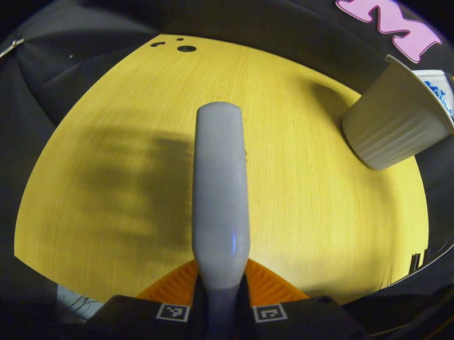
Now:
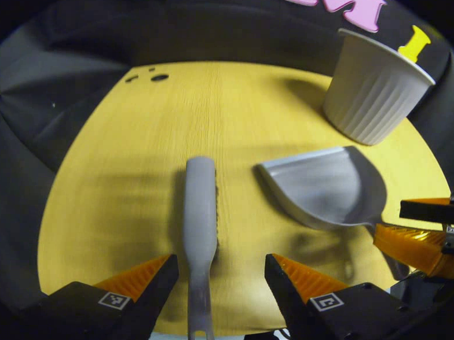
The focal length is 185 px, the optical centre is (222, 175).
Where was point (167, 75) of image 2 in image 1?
[194, 48]
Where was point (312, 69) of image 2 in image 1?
[341, 80]
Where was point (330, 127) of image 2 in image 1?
[343, 140]
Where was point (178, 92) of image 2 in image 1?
[202, 67]
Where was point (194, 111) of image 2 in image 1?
[216, 89]
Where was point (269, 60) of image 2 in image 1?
[301, 59]
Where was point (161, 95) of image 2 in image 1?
[185, 66]
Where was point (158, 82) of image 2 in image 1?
[184, 53]
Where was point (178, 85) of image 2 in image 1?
[203, 60]
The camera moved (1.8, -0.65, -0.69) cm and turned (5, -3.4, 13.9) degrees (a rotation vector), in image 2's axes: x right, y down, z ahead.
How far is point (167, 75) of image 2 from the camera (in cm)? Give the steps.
In image 1: (194, 48)
Lens distortion: too large to triangulate
Depth by eye ≈ 35.3 cm
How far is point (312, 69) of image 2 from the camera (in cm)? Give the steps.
In image 1: (341, 80)
Lens distortion: too large to triangulate
Depth by eye ≈ 39.1 cm
